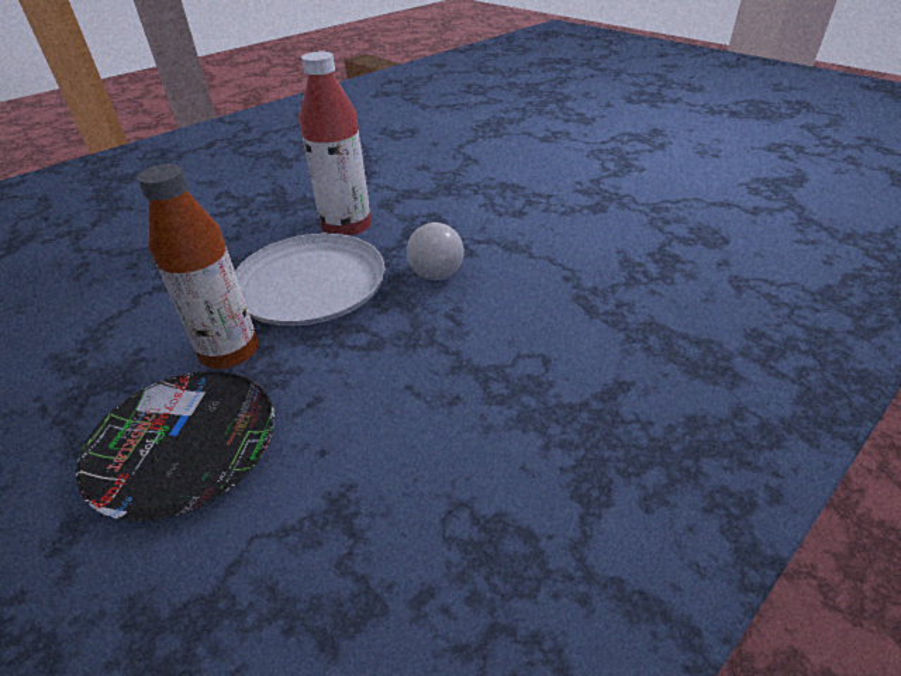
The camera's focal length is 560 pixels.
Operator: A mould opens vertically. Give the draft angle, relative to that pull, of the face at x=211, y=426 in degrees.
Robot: 90 deg.
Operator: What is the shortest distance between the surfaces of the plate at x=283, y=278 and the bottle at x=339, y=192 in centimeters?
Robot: 2.4 centimeters.
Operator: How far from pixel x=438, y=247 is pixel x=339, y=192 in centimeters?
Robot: 15.0 centimeters.
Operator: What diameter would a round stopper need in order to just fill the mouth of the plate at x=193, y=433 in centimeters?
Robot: 13.5 centimeters.
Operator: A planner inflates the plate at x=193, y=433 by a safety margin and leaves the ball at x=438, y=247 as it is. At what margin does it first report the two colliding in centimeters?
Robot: 18.6 centimeters.
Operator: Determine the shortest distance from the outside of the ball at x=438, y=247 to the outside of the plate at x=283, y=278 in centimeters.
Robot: 2.4 centimeters.
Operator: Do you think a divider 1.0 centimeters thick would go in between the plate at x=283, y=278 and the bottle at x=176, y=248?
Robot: Nope.
